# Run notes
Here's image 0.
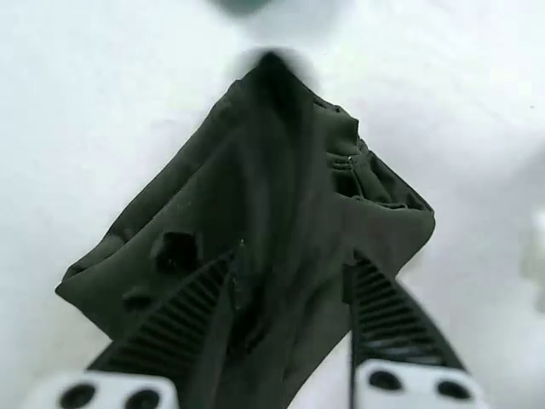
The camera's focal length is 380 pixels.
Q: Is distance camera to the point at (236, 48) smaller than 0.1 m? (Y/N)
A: N.
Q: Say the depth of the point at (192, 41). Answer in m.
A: 0.200 m.
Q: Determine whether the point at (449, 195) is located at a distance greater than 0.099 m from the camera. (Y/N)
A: Y.
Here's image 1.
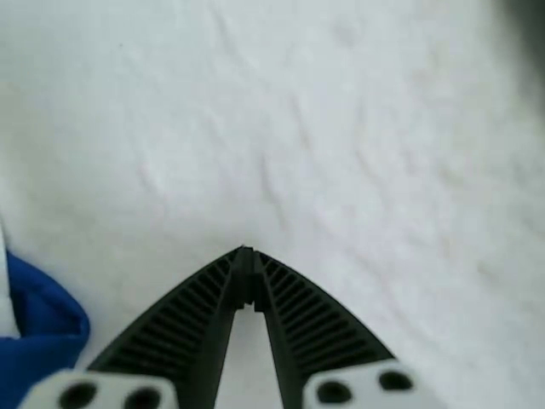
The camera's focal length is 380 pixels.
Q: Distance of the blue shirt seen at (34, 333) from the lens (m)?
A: 0.123 m.
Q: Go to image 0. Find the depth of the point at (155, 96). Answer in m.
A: 0.203 m.
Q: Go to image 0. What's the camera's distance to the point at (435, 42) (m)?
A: 0.193 m.
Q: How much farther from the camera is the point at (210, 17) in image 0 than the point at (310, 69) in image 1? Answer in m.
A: 0.082 m.
